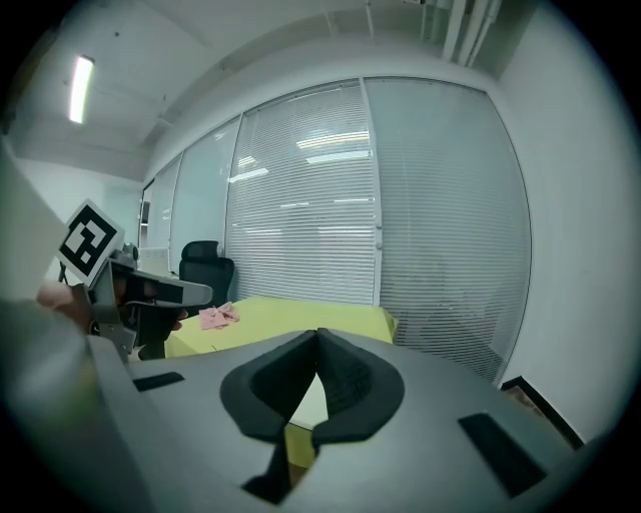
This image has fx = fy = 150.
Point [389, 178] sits 73.6 centimeters from the camera.
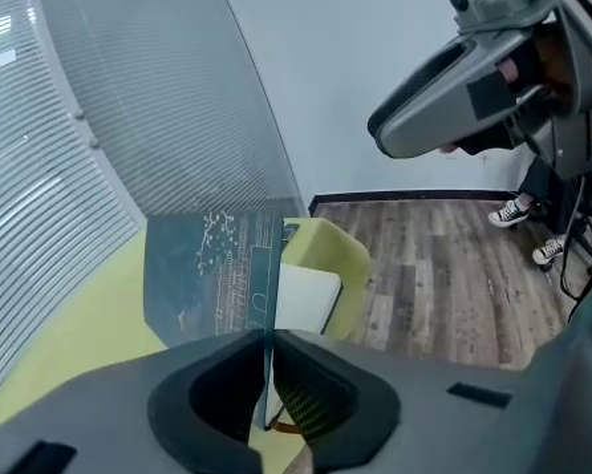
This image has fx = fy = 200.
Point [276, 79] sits 118.0 centimeters from the camera.
